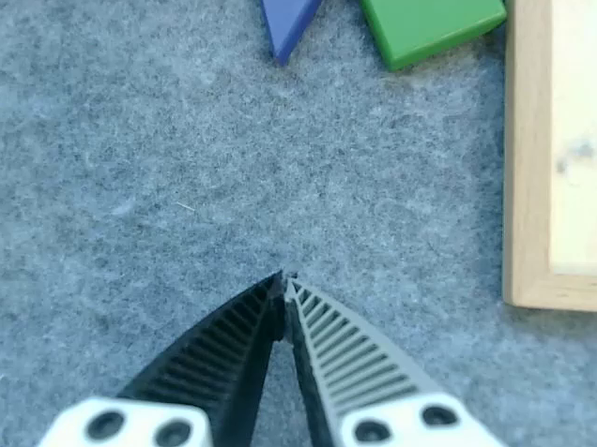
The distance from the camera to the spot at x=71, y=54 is 14.7 centimeters.
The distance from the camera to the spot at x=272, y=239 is 13.3 centimeters.
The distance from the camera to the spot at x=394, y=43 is 12.3 centimeters.
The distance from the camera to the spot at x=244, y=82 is 13.8 centimeters.
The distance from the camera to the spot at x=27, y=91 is 14.8 centimeters.
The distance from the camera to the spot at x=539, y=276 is 11.5 centimeters.
